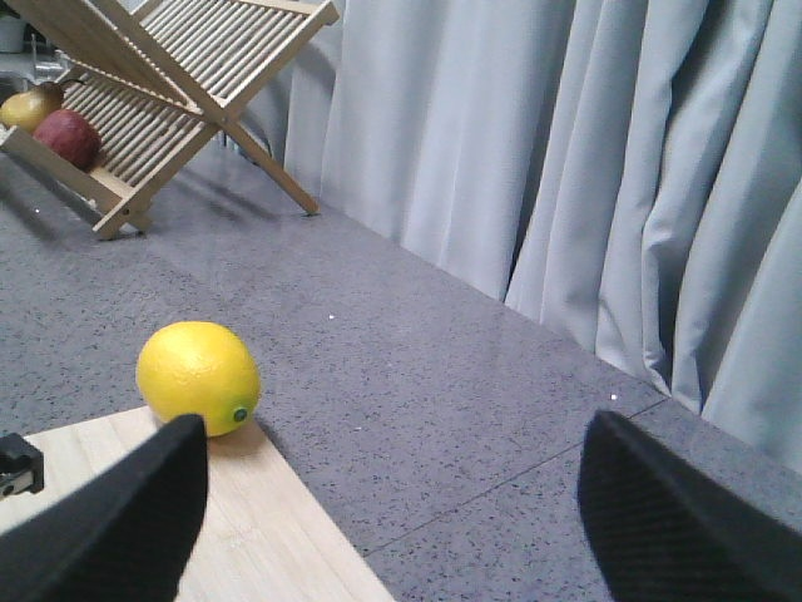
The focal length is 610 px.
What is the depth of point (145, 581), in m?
0.085
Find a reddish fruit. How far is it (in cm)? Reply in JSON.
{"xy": [65, 132], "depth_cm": 74.2}
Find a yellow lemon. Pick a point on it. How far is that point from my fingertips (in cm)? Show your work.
Where the fingertips would meet: at (409, 454), depth ≈ 11.7 cm
Yellow lemon: at (196, 369), depth ≈ 35.4 cm
Forward = object depth - fingertip depth = 35.4 - 11.7 = 23.7 cm
Right of the fingertips ≈ -12.1 cm
Down from the fingertips ≈ 1.5 cm
Total distance = √(forward² + right² + down²) = √(23.7² + (-12.1)² + 1.5²) = 26.7 cm
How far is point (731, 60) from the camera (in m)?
0.449
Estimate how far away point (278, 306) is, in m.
0.595
